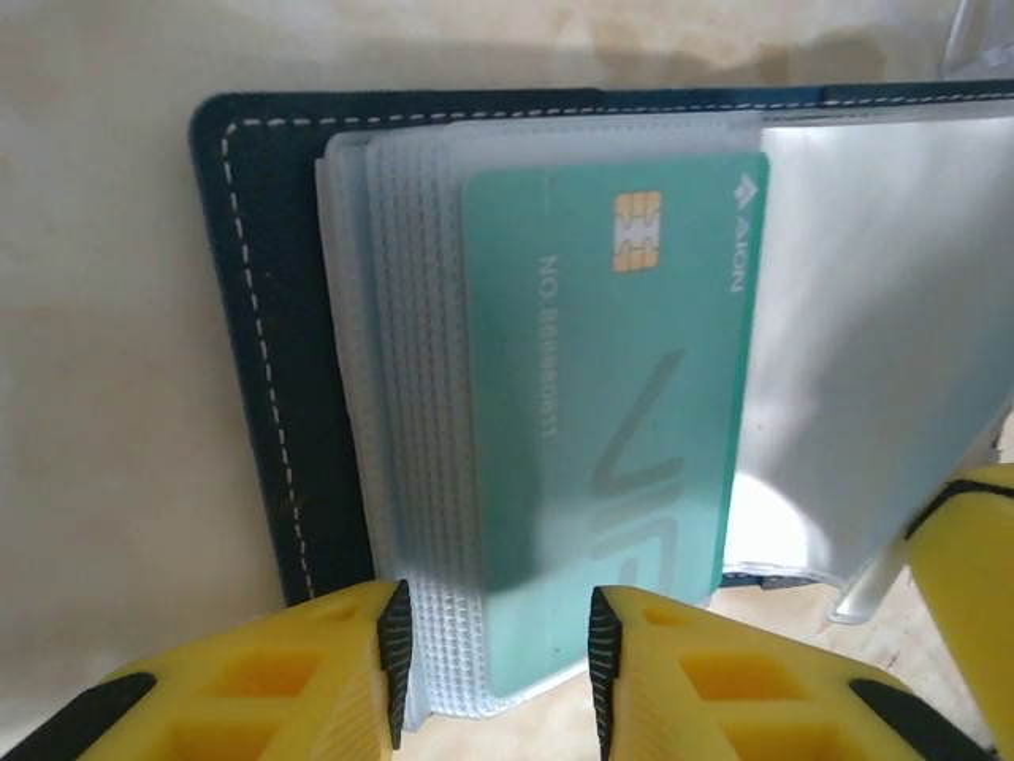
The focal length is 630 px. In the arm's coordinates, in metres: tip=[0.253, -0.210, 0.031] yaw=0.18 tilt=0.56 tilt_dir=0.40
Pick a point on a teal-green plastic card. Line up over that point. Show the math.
Teal-green plastic card: at (610, 273)
Going straight down, the gripper lands at: (490, 600)
Gap right in the image ~ 0.019 m
Gap up in the image ~ 0.048 m
Image right, in the arm's axes = (cos(yaw), sin(yaw)) = (cos(0.18), sin(0.18)) = (0.984, 0.179)
Image up, in the arm's axes = (-sin(yaw), cos(yaw)) = (-0.179, 0.984)
Move = gap right * image right + gap up * image up = 0.019 * (0.984, 0.179) + 0.048 * (-0.179, 0.984) = (0.010, 0.051) m
Target = tip + move = (0.253, -0.210) + (0.010, 0.051) = (0.263, -0.159) m
Distance to move = sqrt(0.010**2 + 0.051**2) = 0.052 m
Lined up before the move (within 0.02 m)? 0.052 >= 0.02, so no
